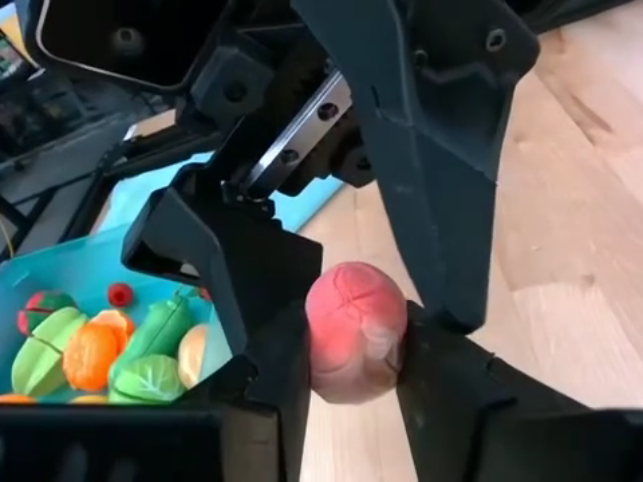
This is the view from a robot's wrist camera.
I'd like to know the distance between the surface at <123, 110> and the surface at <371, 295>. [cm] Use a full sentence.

In the real scene, the surface at <123, 110> and the surface at <371, 295> are separated by 345.9 centimeters, point to point.

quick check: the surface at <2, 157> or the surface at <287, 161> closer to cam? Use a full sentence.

Of the surface at <2, 157> and the surface at <287, 161>, the one in front from the camera's view is the surface at <287, 161>.

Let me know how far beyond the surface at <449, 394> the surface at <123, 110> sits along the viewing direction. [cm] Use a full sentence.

Relative to the surface at <449, 394>, the surface at <123, 110> is further back by 302.3 centimeters.

